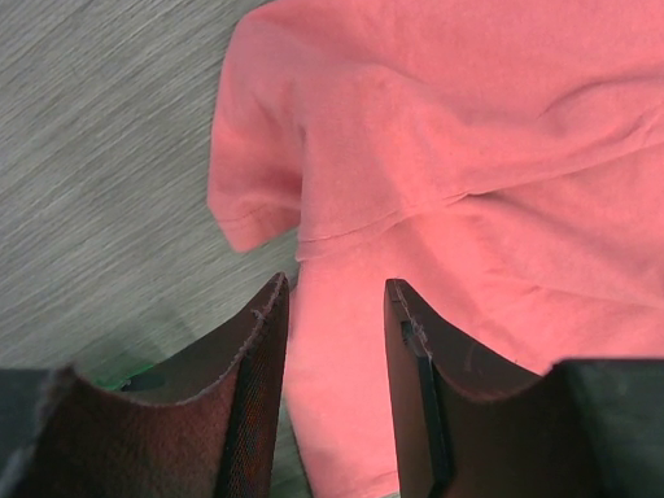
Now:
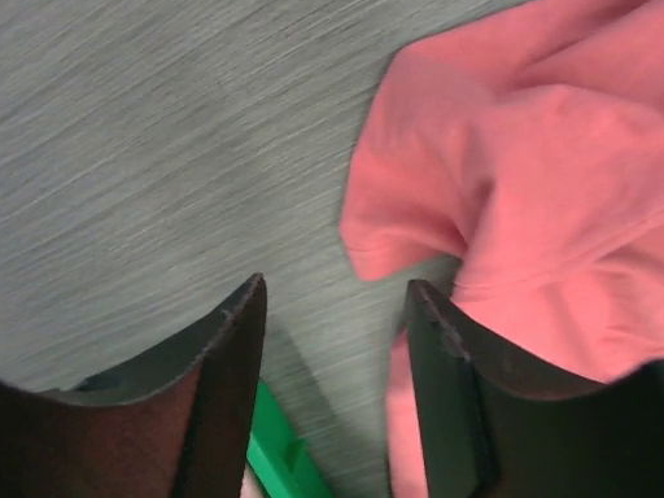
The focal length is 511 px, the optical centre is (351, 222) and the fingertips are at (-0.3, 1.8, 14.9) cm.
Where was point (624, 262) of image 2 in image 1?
[478, 204]
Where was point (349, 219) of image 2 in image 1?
[215, 192]
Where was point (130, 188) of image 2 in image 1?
[0, 185]
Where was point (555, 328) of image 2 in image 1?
[419, 275]
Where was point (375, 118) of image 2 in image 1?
[226, 89]
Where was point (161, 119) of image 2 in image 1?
[21, 112]
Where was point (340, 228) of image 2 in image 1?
[209, 202]
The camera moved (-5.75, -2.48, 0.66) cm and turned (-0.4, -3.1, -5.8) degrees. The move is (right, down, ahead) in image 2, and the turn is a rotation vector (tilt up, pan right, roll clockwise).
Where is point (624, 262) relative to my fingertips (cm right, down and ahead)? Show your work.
Same point in image 1: (478, 204)
Lens distortion: small
Without the rotation = (478, 204) rotated by (0.4, 3.1, 5.8) degrees = (509, 215)
Parallax in x = 509 - 624 = -115 px
Pixels from centre = 509 - 351 = 158 px
Depth = (focal length * move right - pixels from centre * move ahead) / parallax = (511 * (-5.75) - 158 * 0.66) / (-115) = (-2938.25 - 104.28) / (-115) = -3042.53 / (-115) = 26.5 cm
Right of the camera ≈ 14.4 cm
Down from the camera ≈ 2.1 cm
From the fingertips = (right, down, depth) - fingertips = (14.4, 2.1, 26.5) - (-0.3, 1.8, 14.9) = (14.7, 0.3, 11.6) cm
Is that point where the fingertips would close? no
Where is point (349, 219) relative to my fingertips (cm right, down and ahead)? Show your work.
Same point in image 1: (215, 192)
Lens distortion: small
Without the rotation = (215, 192) rotated by (0.4, 3.1, 5.8) degrees = (248, 177)
Parallax in x = 248 - 349 = -101 px
Pixels from centre = 248 - 351 = -103 px
Depth = (focal length * move right - pixels from centre * move ahead) / parallax = (511 * (-5.75) - (-103) * 0.66) / (-101) = (-2938.25 - (-67.98)) / (-101) = -2870.27 / (-101) = 28.4 cm
Right of the camera = (x - centre x) * depth / focal length = (349 - 351) * 28.4 / 511 = -0.1 cm
Down from the camera = (y - centre y) * depth / focal length = (219 - 222) * 28.4 / 511 = -0.2 cm
From the fingertips = (right, down, depth) - fingertips = (-0.1, -0.2, 28.4) - (-0.3, 1.8, 14.9) = (0.2, -2.0, 13.5) cm
Is that point where the fingertips would close? no
